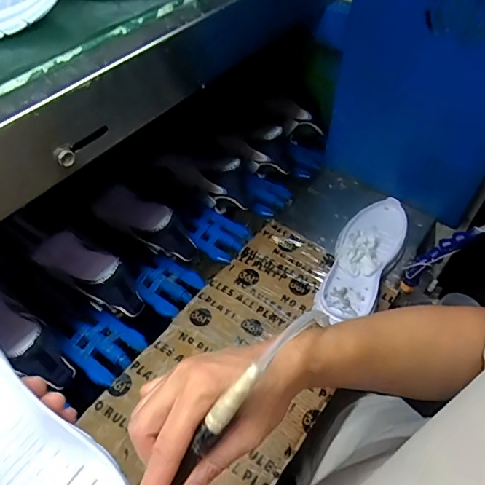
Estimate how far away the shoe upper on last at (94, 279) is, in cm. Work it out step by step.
Opposite edges: (39, 244), (143, 307)
Real size ≈ 19.4 cm
Apparent size = √((143 − 39)² + (307 − 244)²) = 122 px
Focal length ≈ 430 px
Depth = focal length × real size ÷ apparent size = 430 × 19.4 ÷ 122 = 68.4 cm
